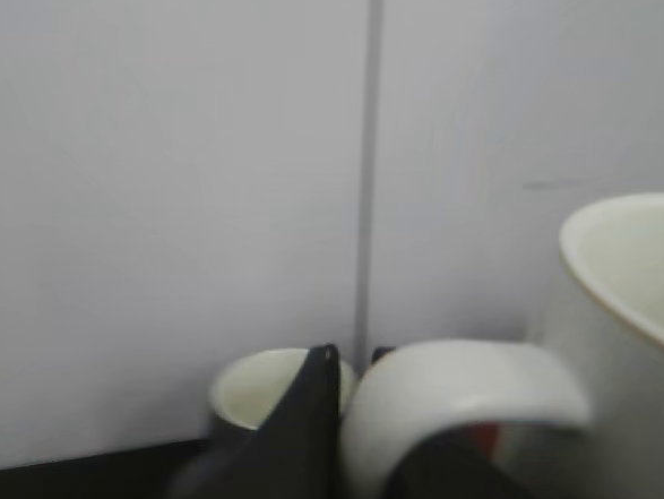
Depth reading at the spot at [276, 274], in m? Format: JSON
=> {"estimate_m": 0.455}
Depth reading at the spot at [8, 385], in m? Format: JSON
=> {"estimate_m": 0.439}
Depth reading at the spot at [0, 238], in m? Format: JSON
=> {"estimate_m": 0.405}
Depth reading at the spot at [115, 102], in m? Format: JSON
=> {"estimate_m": 0.387}
